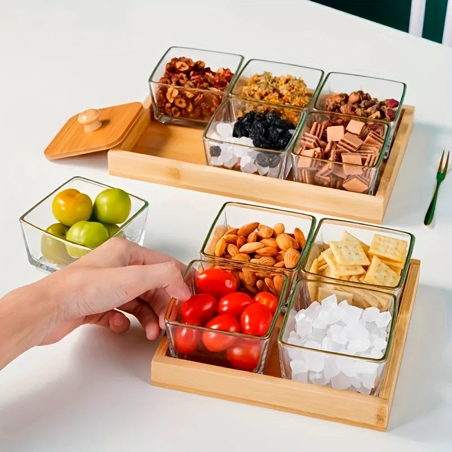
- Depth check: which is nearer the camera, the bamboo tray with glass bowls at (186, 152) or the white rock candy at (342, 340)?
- the white rock candy
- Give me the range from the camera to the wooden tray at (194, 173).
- around 1.26 meters
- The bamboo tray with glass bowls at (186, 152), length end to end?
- around 0.39 meters
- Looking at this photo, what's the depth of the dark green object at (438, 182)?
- around 1.25 meters
